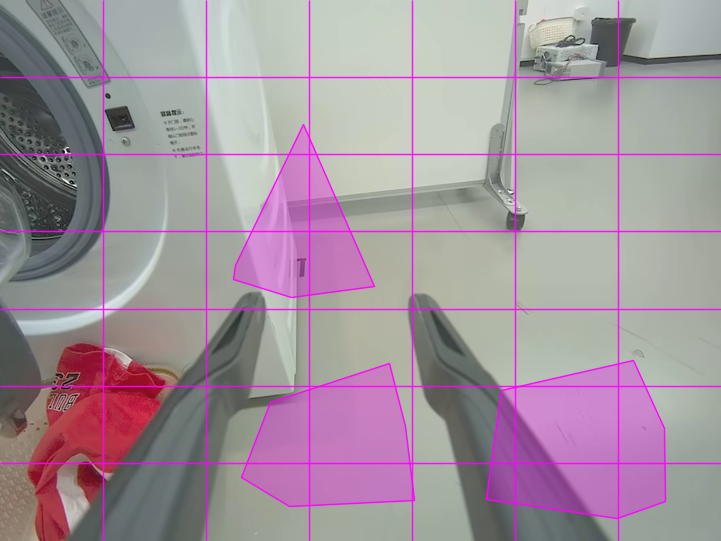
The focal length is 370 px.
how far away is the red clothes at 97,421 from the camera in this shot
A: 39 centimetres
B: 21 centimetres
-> A
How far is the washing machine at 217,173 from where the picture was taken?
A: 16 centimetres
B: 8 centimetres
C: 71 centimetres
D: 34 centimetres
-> D
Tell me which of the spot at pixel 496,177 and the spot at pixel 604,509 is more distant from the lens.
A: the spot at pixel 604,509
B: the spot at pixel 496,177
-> B
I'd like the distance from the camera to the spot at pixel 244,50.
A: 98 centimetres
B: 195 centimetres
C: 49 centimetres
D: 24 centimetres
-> C
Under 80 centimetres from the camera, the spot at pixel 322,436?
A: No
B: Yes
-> B
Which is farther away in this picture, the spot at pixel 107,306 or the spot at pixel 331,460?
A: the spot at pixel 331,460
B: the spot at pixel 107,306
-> A
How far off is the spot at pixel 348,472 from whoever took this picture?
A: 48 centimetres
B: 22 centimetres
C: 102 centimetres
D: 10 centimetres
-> A
